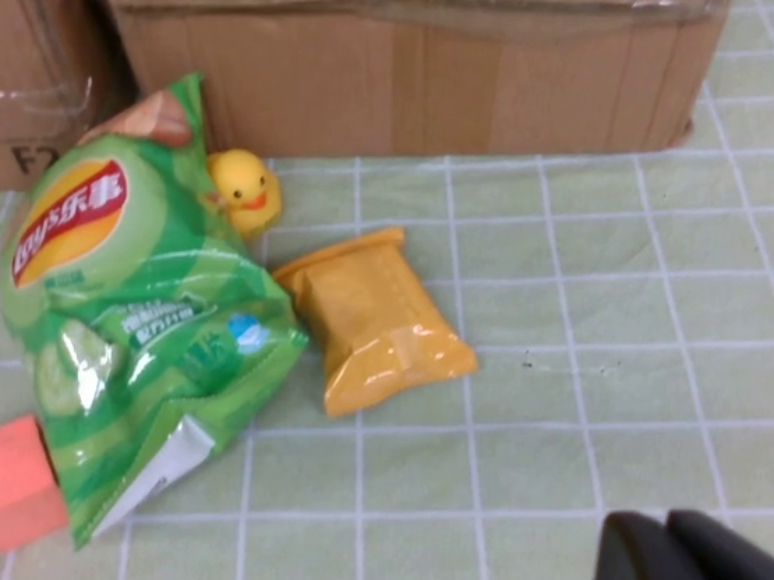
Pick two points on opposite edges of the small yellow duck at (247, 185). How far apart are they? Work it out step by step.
Actual size ~ 4.3 cm
Edges: (232, 150), (266, 229)
Size in pixels = sqrt((266 - 232)**2 + (229 - 150)**2) = 86 px
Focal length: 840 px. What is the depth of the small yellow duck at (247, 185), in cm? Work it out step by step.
Depth = focal length * actual size / size in pixels = 840 * 4.3 / 86 = 42.0 cm
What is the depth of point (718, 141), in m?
0.451
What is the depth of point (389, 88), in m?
0.418
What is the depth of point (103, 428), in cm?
32.6
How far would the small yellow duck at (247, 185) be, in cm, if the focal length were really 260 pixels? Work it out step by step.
Depth = focal length * actual size / size in pixels = 260 * 4.3 / 86 = 13.0 cm
